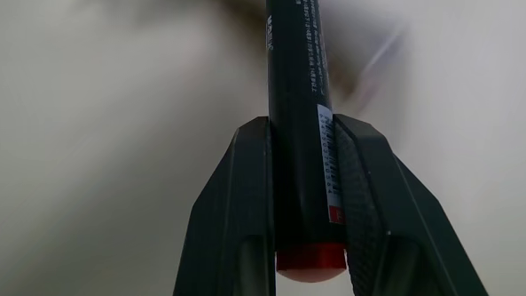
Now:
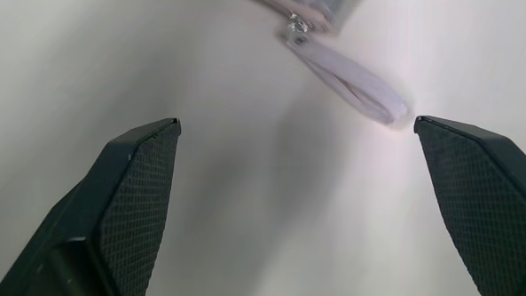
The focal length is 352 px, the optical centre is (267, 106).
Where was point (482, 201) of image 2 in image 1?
on the gripper
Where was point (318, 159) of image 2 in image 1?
out of view
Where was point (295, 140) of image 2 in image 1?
out of view
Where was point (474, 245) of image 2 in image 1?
on the gripper
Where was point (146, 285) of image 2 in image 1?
on the gripper
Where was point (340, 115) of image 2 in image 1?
out of view
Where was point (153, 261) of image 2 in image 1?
on the gripper
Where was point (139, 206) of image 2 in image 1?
on the gripper
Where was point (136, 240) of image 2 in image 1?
on the gripper
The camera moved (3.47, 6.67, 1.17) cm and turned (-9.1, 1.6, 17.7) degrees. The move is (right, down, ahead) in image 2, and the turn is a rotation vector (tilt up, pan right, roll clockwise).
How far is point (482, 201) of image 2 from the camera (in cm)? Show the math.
In image 1: it moves with the camera, so can't triangulate
Estimated depth ≈ 7.1 cm
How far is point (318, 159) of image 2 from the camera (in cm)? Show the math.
In image 1: out of view, so can't triangulate
Estimated depth ≈ 14.3 cm
